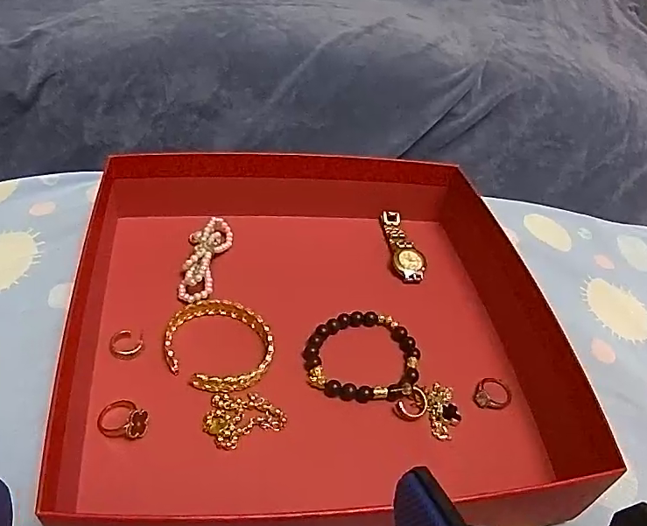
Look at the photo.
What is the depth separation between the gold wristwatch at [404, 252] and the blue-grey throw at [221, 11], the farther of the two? roughly 419 mm
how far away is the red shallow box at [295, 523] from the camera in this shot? roughly 171 mm
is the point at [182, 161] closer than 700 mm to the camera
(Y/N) Y
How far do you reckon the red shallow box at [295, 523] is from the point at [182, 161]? roughly 241 mm
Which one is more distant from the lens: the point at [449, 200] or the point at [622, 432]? the point at [449, 200]
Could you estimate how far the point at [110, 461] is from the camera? roughly 217 mm
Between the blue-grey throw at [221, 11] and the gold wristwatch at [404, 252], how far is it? roughly 602 mm
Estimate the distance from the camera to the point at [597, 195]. roughly 934 mm
